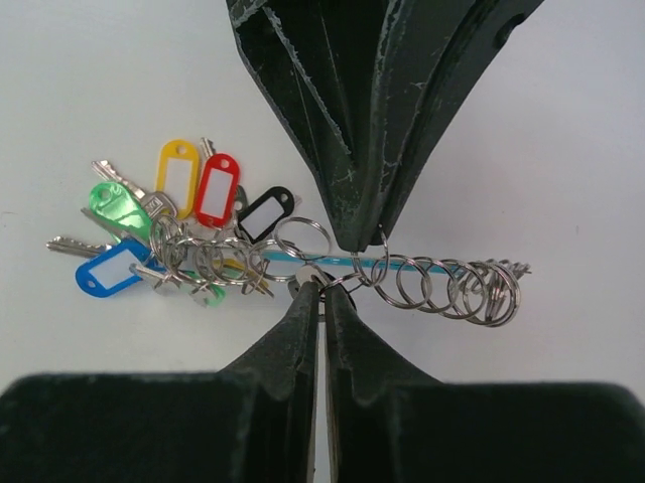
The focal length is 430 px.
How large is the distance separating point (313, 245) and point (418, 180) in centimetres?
11.1

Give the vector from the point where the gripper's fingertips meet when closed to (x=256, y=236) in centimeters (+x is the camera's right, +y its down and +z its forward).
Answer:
(-4.1, -2.0, 12.6)

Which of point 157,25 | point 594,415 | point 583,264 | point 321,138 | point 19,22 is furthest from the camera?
point 583,264

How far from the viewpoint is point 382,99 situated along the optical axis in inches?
3.71

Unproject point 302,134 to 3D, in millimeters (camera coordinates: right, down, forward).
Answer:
(-6, -34, 136)

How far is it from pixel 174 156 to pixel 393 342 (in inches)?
7.81

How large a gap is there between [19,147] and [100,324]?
0.335 ft

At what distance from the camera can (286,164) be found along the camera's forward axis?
0.294m

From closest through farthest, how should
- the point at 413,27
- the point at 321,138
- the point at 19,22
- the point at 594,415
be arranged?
the point at 594,415
the point at 413,27
the point at 321,138
the point at 19,22

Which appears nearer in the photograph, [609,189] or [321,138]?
[321,138]

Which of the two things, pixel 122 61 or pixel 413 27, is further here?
pixel 122 61

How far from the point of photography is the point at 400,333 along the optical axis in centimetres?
32.4

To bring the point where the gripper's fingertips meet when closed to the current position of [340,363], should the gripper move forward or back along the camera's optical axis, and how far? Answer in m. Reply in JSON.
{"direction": "back", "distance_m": 0.068}

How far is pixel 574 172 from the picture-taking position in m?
0.448

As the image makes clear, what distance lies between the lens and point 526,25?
1.433 ft

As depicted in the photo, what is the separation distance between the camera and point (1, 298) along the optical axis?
21.6cm

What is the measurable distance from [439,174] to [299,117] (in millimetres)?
250

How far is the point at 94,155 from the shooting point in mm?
242

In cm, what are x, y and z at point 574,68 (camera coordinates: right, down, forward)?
(27.7, -18.9, 46.9)

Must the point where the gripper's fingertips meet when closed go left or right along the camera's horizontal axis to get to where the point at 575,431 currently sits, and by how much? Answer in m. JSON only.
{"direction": "right", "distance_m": 0.019}

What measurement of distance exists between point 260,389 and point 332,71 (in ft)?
0.320

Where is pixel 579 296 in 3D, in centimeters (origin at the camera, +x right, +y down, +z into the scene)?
(25.8, 5.5, 42.9)

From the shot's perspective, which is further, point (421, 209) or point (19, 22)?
point (421, 209)

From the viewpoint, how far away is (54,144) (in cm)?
23.4

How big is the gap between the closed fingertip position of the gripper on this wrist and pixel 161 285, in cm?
13.6

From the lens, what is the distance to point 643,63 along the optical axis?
0.538 meters

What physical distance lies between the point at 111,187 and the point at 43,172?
1.31 inches
